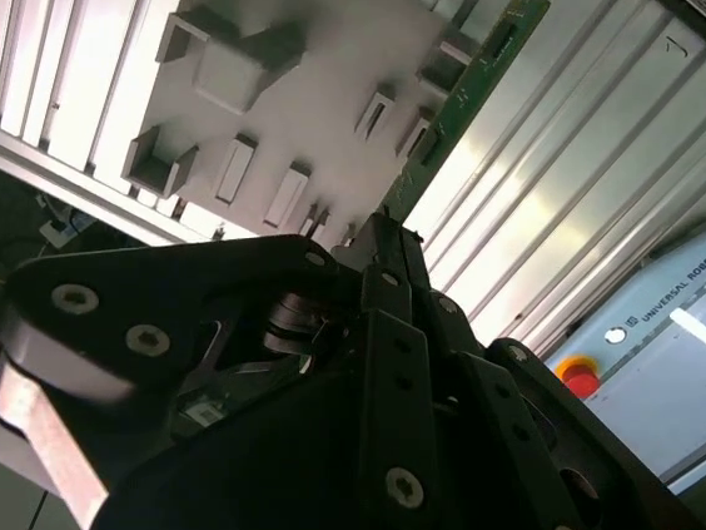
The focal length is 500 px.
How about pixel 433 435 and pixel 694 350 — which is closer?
pixel 433 435

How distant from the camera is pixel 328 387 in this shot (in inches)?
3.39

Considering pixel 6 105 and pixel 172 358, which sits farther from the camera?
pixel 6 105

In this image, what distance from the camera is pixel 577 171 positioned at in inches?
15.44

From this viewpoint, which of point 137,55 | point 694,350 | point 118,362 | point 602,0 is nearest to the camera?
point 118,362

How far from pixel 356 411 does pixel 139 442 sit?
33mm

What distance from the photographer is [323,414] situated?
80 millimetres

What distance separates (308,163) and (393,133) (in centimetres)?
7.1

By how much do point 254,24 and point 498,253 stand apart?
266 millimetres

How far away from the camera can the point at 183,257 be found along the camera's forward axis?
0.096 m

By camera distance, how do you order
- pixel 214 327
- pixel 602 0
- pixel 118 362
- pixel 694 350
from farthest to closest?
pixel 694 350
pixel 602 0
pixel 214 327
pixel 118 362

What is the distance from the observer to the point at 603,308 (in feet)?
1.372

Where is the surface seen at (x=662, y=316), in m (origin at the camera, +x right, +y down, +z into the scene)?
(0.262, 0.043, 0.413)

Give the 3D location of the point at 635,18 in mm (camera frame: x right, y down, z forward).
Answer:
(193, -168, 336)

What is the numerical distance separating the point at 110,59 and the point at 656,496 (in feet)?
1.385

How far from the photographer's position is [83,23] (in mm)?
365

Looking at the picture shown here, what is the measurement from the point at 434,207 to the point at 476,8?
149mm

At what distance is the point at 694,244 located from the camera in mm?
382

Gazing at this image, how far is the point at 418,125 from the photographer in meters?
0.353

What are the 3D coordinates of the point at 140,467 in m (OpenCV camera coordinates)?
(-0.026, 0.025, 0.060)

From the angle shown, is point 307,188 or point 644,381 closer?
point 307,188

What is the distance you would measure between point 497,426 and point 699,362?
0.462 m

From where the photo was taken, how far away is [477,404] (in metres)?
0.091
